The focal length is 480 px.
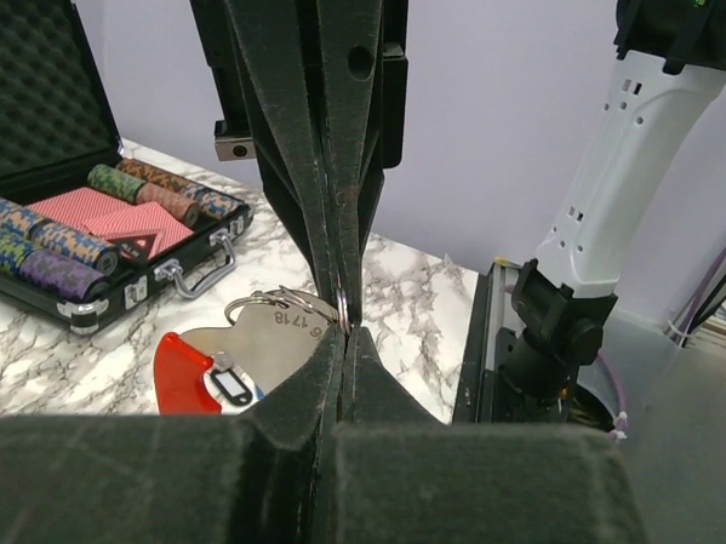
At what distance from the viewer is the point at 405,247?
2.451 feet

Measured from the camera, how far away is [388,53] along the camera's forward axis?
174mm

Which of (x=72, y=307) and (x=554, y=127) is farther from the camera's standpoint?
(x=554, y=127)

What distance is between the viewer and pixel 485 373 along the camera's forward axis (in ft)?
1.724

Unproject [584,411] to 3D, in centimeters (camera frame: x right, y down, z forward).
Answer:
(24.6, 15.4, 51.7)

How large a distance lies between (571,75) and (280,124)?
0.619 metres

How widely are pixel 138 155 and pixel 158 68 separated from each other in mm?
152

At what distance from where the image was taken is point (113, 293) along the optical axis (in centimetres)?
41.9

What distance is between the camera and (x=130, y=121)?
85.2 centimetres

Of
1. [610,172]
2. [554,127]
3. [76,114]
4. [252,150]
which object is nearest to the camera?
[252,150]

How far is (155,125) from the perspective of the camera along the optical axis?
2.757ft

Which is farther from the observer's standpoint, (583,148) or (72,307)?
(583,148)

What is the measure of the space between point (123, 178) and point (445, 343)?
446mm

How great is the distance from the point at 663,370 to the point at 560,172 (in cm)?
31.0

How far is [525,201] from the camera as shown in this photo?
0.731 meters

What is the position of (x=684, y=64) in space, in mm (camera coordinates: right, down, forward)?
(214, -138, 313)

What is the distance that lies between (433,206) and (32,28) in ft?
1.878

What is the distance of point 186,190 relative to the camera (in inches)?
24.18

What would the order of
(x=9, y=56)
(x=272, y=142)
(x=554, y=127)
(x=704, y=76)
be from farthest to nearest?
(x=554, y=127) > (x=9, y=56) > (x=704, y=76) > (x=272, y=142)

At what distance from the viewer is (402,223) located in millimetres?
798

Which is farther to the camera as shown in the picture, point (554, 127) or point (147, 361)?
point (554, 127)

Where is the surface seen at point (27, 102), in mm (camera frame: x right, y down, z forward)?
(-392, -198, 557)

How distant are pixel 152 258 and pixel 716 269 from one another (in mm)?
737
